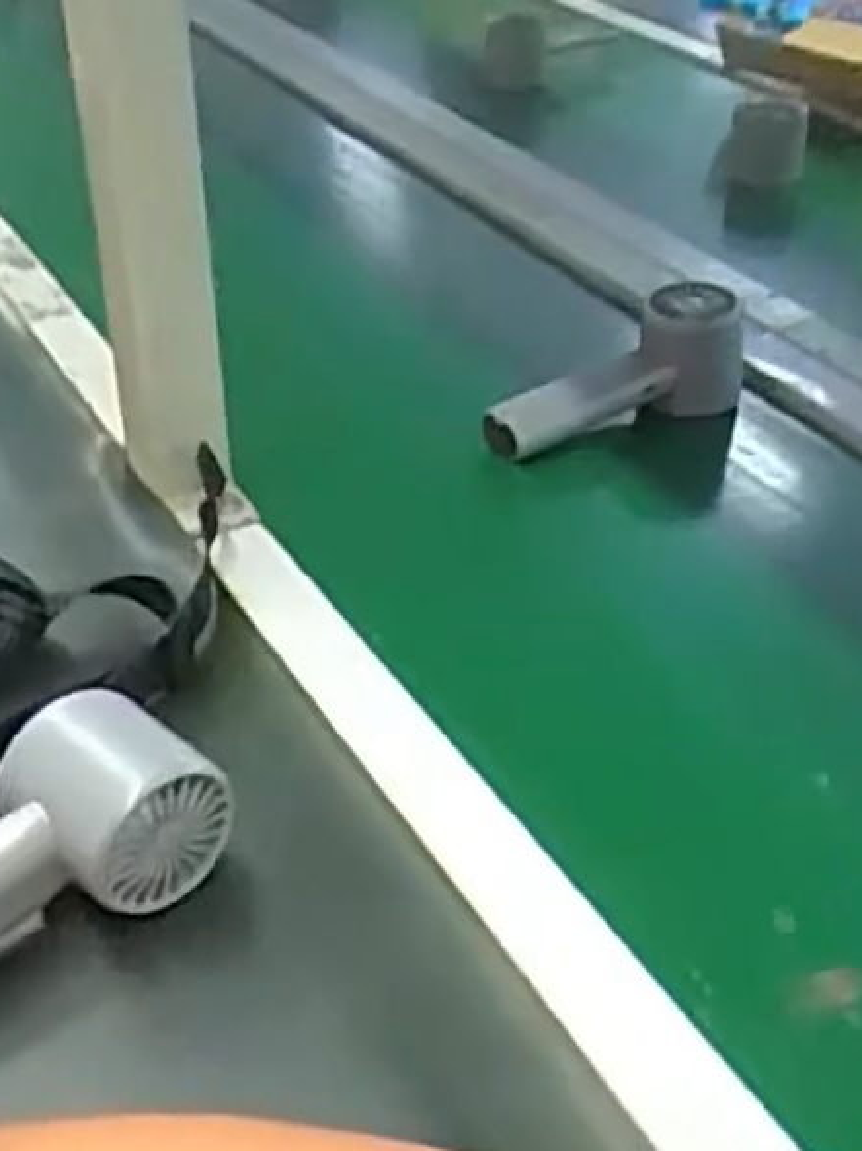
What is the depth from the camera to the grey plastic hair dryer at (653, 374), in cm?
77.7
